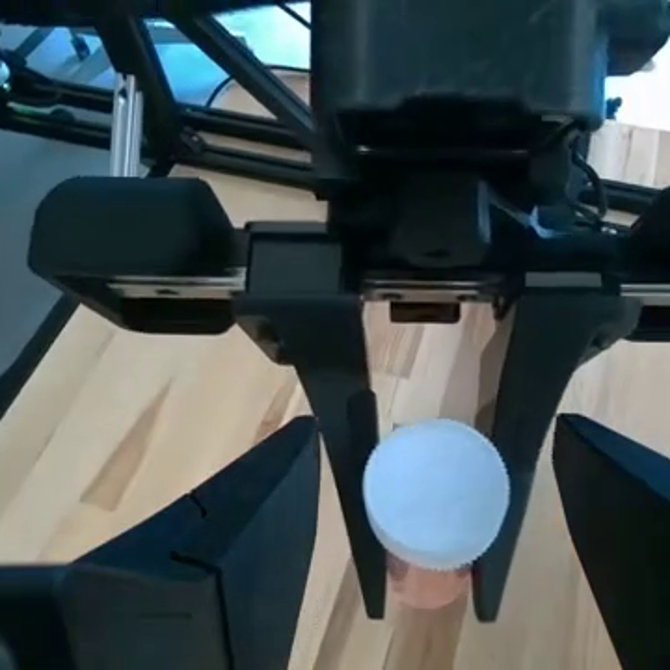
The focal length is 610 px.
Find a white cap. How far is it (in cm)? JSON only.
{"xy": [438, 481], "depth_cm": 10.7}
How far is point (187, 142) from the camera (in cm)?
62.5
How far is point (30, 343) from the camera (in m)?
0.53
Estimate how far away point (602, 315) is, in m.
0.14
